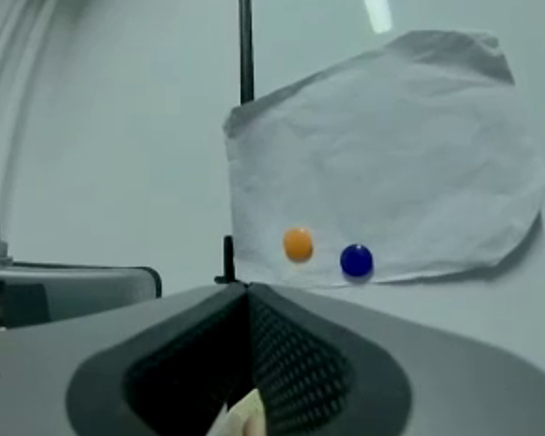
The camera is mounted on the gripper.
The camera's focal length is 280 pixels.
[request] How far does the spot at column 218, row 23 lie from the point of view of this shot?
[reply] ~810 mm
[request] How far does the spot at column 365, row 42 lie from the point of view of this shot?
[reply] ~261 mm
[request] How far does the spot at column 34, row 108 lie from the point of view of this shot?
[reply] ~1286 mm
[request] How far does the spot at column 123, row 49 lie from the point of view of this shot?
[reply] ~1060 mm
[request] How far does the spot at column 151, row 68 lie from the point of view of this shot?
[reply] ~940 mm
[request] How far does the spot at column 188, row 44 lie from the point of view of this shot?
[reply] ~863 mm
